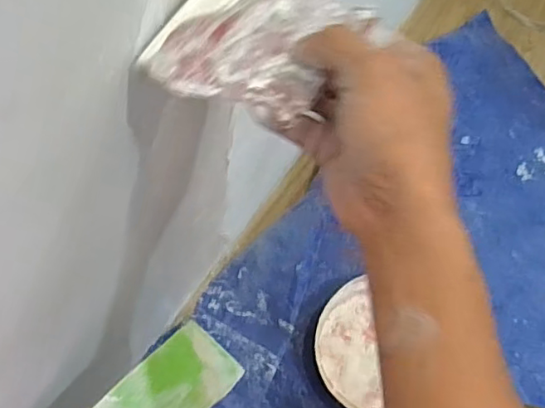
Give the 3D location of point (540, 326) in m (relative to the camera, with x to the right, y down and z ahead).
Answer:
(0.405, 0.190, 0.884)

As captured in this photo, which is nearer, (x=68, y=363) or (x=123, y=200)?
(x=123, y=200)

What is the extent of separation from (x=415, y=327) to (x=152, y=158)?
0.256 metres

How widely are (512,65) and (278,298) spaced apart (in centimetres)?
61.4

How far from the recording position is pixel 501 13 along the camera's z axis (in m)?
1.145

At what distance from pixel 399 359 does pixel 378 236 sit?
0.066 meters

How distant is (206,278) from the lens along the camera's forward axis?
860 mm

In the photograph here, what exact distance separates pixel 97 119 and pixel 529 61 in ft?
3.155

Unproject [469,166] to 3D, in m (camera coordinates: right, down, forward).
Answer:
(0.328, -0.055, 1.013)

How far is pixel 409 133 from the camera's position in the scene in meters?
0.297

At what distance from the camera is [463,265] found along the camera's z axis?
0.291 meters

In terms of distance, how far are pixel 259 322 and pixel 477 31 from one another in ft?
2.222

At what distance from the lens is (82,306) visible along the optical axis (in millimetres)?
493

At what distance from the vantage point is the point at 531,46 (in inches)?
44.24

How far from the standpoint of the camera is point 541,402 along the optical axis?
33.09 inches

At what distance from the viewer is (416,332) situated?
0.977 feet

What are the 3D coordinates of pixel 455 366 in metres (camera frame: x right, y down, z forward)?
(0.094, 0.085, 0.294)

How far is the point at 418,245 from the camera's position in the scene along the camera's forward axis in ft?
0.966

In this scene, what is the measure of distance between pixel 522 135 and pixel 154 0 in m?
0.825
